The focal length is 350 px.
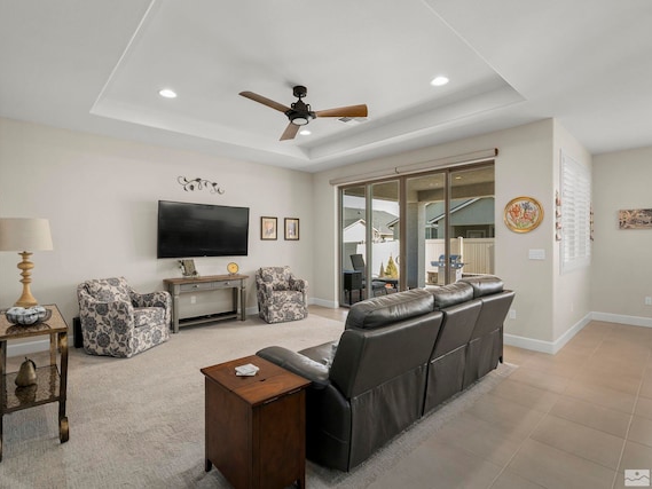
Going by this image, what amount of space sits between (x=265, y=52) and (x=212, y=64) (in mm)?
569

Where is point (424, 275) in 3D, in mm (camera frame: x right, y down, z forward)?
(1576, 494, 5660)

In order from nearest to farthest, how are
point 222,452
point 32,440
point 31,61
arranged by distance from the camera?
point 222,452
point 32,440
point 31,61

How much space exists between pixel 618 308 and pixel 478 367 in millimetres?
3980

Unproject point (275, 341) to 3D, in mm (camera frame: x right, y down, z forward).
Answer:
(-655, 1265, 4609)

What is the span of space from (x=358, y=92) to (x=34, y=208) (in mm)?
4003

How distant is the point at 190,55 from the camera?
3.07 metres

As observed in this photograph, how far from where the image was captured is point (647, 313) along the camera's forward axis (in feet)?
17.2

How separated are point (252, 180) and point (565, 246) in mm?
4802

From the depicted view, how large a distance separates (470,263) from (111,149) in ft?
17.1

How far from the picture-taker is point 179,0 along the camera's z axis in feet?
7.76

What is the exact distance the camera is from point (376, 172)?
236 inches

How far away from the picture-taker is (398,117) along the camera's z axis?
15.2 ft

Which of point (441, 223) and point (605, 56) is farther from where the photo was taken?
point (441, 223)

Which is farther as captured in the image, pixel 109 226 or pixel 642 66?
pixel 109 226

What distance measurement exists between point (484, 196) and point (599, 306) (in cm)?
290

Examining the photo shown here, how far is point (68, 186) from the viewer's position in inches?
174

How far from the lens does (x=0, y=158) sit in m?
4.01

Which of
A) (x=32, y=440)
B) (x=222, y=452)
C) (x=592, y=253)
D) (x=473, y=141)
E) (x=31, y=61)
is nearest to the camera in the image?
(x=222, y=452)

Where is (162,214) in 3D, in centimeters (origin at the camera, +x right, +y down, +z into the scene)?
(-235, -43, 510)

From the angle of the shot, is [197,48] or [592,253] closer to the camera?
[197,48]

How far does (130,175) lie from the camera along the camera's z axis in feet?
16.2

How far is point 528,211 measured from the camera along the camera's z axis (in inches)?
164
